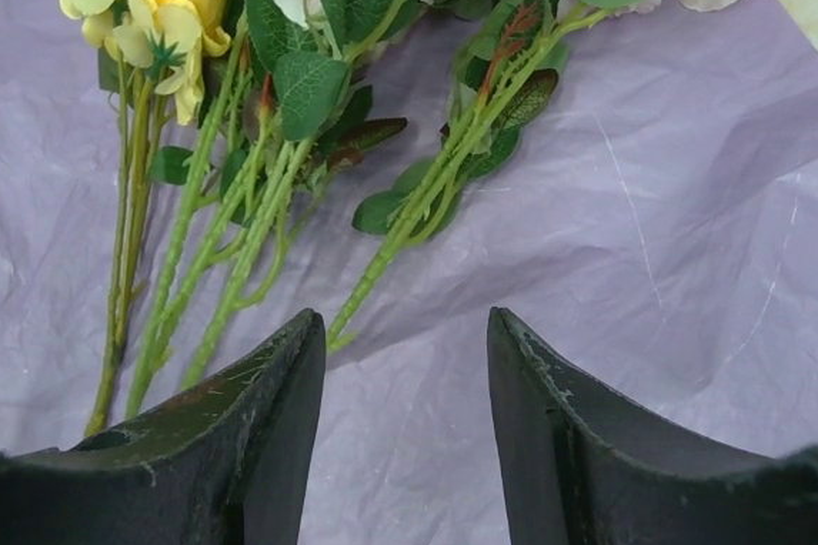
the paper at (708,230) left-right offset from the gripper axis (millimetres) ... right: 118
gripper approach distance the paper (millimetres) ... 78
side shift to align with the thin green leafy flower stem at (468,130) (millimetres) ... right: 23
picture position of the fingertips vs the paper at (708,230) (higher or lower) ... lower
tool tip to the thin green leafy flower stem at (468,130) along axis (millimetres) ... 113
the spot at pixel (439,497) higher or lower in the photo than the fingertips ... lower
